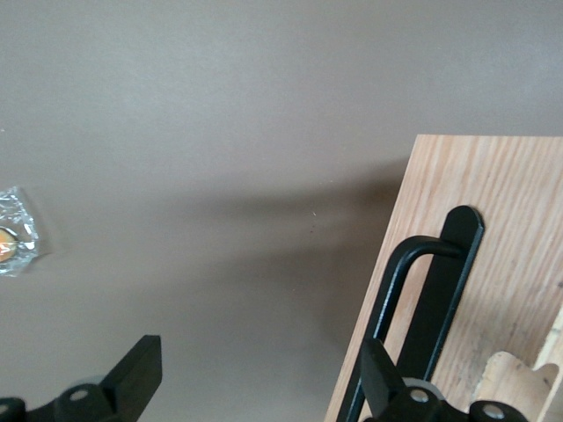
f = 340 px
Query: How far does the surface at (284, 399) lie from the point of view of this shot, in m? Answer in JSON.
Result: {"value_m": 0.490}
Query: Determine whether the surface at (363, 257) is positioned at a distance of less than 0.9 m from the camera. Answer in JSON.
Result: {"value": true}
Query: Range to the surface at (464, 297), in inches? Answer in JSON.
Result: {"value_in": 7.5}
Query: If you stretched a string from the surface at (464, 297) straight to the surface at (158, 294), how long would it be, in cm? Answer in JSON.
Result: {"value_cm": 35.3}
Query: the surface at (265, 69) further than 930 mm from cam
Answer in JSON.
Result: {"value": false}
